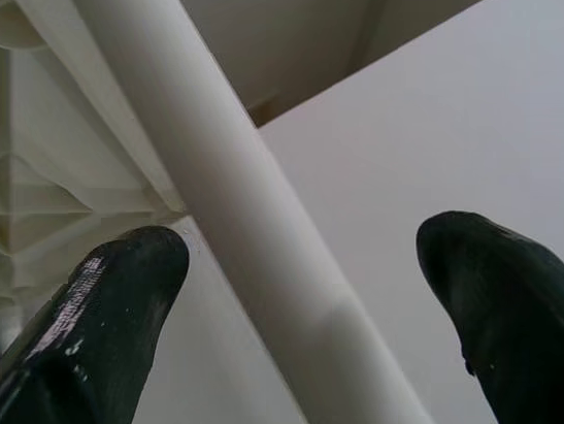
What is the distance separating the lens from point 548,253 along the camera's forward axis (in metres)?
0.072

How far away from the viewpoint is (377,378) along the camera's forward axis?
0.296ft

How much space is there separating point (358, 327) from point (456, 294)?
2.2 cm

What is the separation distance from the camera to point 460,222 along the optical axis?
0.294 feet

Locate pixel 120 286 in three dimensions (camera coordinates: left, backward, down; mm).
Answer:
(27, -69, 12)

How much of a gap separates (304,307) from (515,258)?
4.2cm

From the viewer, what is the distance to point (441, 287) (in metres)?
0.093

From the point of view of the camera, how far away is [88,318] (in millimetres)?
61

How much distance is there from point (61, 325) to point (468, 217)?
3.11 inches

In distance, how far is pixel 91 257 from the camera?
73 mm

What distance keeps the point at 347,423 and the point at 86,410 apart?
0.053 m

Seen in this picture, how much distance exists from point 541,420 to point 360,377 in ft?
0.106

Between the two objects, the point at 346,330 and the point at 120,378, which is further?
the point at 346,330

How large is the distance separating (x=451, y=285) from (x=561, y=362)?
2.7cm

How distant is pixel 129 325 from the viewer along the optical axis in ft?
0.231

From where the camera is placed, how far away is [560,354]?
6.3 centimetres

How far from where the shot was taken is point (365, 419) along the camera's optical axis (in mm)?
88

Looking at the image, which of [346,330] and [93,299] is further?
[346,330]

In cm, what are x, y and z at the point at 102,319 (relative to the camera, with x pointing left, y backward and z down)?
(2.7, -6.3, 1.6)

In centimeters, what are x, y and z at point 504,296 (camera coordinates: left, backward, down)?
(-3.8, -7.3, 1.4)
